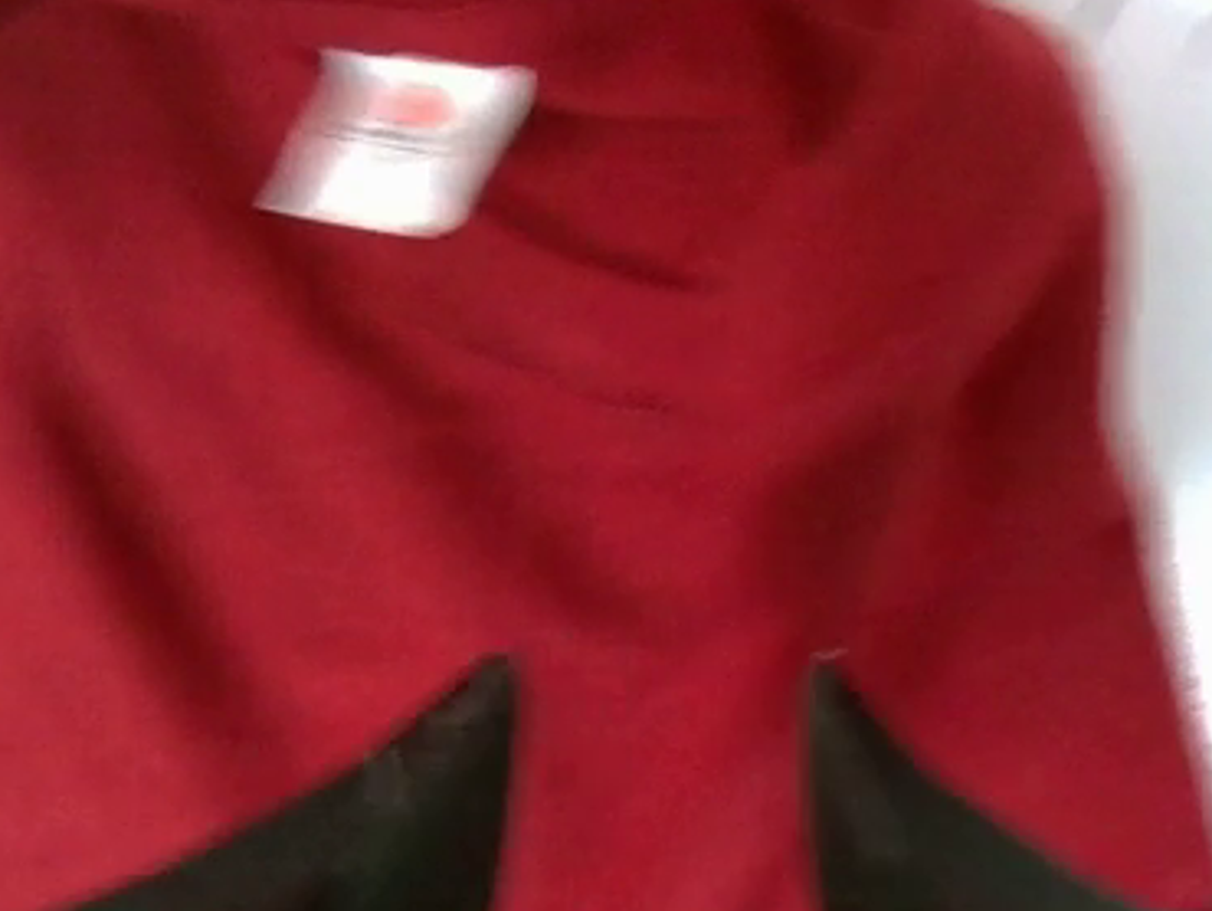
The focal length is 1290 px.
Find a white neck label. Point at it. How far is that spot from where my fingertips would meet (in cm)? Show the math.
Where the fingertips would meet: at (656, 690), depth ≈ 14.9 cm
White neck label: at (391, 142), depth ≈ 18.9 cm
Forward = object depth - fingertip depth = 18.9 - 14.9 = 4.0 cm
Right of the fingertips ≈ -4.1 cm
Down from the fingertips ≈ -7.5 cm
Distance = √(forward² + right² + down²) = √(4.0² + (-4.1)² + (-7.5)²) = 9.4 cm
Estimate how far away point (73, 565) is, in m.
0.27
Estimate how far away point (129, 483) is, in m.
0.25
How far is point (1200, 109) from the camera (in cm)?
14.3
